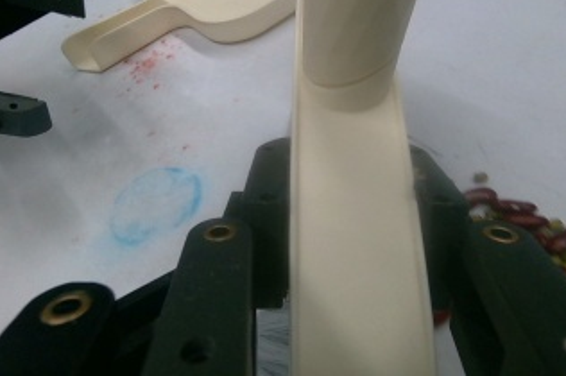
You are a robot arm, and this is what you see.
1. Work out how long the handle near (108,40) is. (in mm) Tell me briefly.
Judging from the image, the handle near (108,40) is about 88mm long.
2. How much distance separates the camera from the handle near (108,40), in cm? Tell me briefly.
In camera coordinates, the handle near (108,40) has a depth of 27.5cm.
